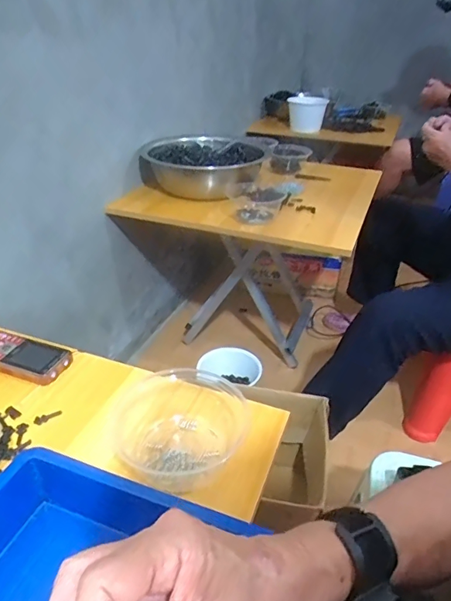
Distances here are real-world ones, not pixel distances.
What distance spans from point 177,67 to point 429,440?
1326 millimetres

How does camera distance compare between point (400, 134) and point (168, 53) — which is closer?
point (168, 53)

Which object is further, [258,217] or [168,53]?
[168,53]

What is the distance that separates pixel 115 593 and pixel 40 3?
38.56 inches

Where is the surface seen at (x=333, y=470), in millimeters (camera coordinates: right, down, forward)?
(253, 397, 1052)

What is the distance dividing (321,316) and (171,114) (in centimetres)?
88.6

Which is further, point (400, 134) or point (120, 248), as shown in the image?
point (400, 134)

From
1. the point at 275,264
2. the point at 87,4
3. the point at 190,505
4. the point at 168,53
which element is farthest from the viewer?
the point at 275,264

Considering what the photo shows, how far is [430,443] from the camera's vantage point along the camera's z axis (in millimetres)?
1133

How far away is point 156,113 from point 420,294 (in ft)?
3.542

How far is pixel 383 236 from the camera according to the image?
1246 mm

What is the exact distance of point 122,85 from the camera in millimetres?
1344

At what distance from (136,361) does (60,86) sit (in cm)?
79.5

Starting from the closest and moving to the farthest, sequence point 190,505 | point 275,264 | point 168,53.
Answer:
point 190,505 < point 168,53 < point 275,264

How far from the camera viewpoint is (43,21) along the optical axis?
2.810ft

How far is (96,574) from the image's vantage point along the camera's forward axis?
0.690 feet

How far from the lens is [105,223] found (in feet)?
3.721

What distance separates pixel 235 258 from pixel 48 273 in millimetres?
530

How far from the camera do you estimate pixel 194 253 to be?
166.1 centimetres

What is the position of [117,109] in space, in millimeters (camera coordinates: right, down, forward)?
(-327, -578, 1358)

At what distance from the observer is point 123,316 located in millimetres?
1321

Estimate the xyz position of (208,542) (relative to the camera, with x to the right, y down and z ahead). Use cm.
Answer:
(-0.9, 12.4, 23.1)

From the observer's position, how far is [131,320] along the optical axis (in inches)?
53.42
